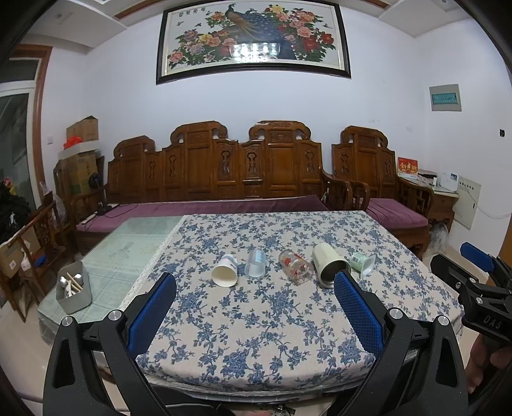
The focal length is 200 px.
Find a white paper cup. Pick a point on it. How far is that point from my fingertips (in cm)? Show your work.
Where the fingertips would meet: at (255, 268), depth ≈ 13.1 cm
White paper cup: at (224, 273), depth ≈ 50.4 cm
Forward = object depth − fingertip depth = 50.4 − 13.1 = 37.3 cm
Right of the fingertips ≈ -8.3 cm
Down from the fingertips ≈ 11.4 cm
Straight-line distance = √(forward² + right² + down²) = √(37.3² + (-8.3)² + 11.4²) = 39.9 cm
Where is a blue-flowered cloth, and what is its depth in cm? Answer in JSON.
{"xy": [264, 338], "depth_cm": 35.5}
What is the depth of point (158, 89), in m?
1.416
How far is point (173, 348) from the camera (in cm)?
31.8
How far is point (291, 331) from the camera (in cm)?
37.1
